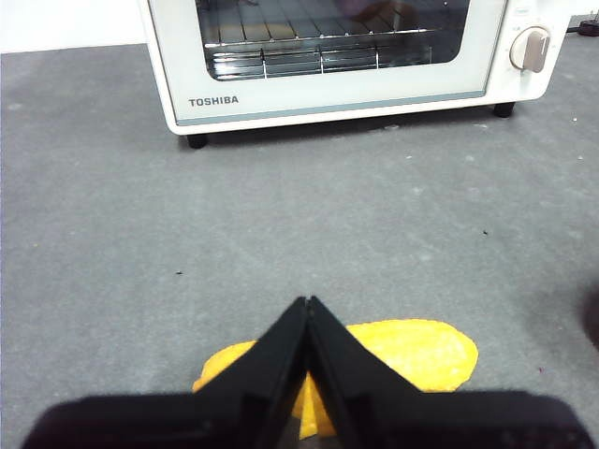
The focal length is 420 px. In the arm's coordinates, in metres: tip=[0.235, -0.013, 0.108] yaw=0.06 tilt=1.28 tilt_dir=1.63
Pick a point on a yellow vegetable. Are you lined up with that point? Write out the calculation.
Yellow vegetable: pixel (427, 351)
Going straight down, the gripper lands: below the image
Error right in the image ≈ 0.054 m
Error up in the image ≈ 0.041 m
Image right, in the arm's axes = (cos(yaw), sin(yaw)) = (cos(0.06), sin(0.06)) = (0.998, 0.060)
Image up, in the arm's axes = (-sin(yaw), cos(yaw)) = (-0.060, 0.998)
Move = error right · image right + error up · image up = 0.054 · (0.998, 0.060) + 0.041 · (-0.060, 0.998) = (0.051, 0.044) m
Goal = tip + move = (0.235, -0.013) + (0.051, 0.044) = (0.286, 0.031) m
Distance to move = √(0.051² + 0.044²) = 0.067 m
Lined up (within 0.02 m)? 0.067 ≥ 0.02, so no
